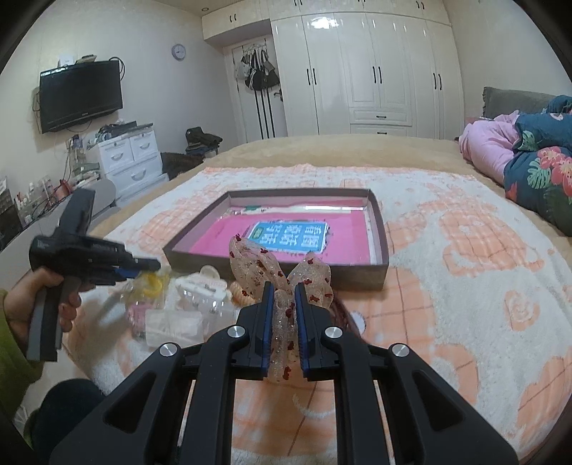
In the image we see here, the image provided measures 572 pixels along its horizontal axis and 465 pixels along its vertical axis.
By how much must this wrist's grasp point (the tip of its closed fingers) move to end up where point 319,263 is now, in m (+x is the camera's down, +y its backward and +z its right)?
(-0.016, -0.034, 0.025)

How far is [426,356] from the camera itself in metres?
0.141

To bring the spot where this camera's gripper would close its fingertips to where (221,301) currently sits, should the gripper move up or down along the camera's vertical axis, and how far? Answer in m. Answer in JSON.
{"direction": "down", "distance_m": 0.028}

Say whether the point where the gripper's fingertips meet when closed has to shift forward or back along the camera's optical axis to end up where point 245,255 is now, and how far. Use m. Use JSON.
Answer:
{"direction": "forward", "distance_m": 0.025}

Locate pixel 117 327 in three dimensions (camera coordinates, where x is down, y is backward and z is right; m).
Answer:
(0.117, -0.202, -0.213)

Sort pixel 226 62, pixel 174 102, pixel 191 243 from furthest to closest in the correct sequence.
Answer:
pixel 226 62 > pixel 174 102 > pixel 191 243

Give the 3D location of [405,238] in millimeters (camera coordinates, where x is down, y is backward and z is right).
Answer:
(5, -299, 187)

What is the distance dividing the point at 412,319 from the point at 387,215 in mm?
226

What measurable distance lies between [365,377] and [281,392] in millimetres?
125

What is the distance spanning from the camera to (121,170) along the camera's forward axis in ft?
3.842

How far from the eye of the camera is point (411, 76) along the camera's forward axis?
1767 mm

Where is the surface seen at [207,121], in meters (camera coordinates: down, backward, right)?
(-1.535, -2.545, -1.033)

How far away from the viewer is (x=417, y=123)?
2.069 metres

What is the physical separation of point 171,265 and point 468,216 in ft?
1.774

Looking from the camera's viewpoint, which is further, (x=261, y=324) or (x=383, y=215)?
(x=383, y=215)

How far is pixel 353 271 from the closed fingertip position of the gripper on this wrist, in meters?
0.117

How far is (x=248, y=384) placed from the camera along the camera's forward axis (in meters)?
0.149

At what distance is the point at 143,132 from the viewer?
130.1 centimetres

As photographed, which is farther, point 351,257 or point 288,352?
point 351,257

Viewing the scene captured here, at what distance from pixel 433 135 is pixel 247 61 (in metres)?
2.852

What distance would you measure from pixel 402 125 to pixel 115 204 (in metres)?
3.000

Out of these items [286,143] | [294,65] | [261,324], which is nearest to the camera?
[261,324]

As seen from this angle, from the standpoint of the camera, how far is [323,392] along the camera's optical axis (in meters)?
0.137

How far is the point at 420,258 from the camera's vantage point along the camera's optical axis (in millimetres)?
254

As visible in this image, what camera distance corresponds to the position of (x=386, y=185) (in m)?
0.472
